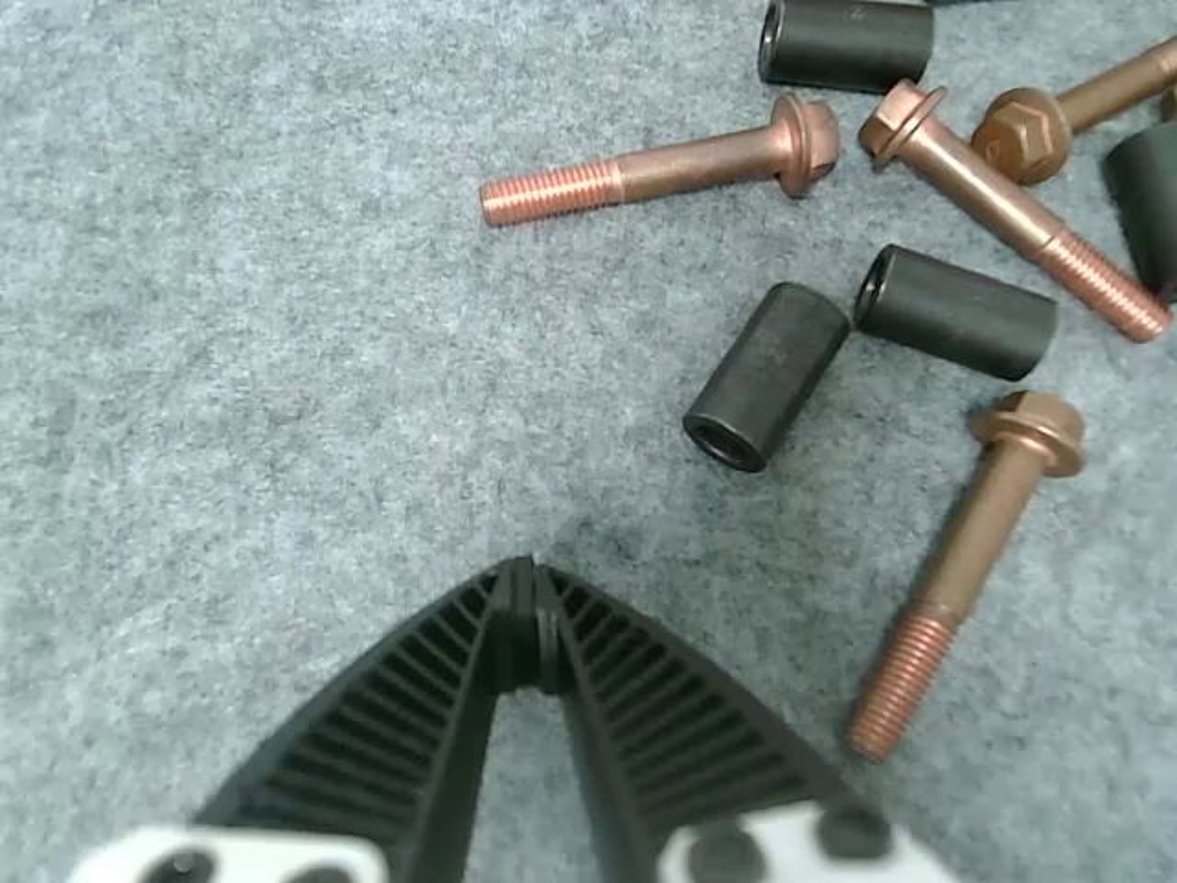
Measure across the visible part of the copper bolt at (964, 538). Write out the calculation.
Real size ≈ 6.1 cm
Endpoints: (874, 673), (1058, 398)
Size in pixels = √((1058 - 874)² + (673 - 398)²) = 331 px
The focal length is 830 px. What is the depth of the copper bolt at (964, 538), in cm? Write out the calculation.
Distance from the camera = focal length × real size / size in pixels = 830 × 6.1 / 331 = 15.3 cm
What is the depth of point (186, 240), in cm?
17.4
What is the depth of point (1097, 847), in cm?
14.8
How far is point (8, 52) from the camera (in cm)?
18.6
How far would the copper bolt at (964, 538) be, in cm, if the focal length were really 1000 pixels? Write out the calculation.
Distance from the camera = focal length × real size / size in pixels = 1000 × 6.1 / 331 = 18.4 cm
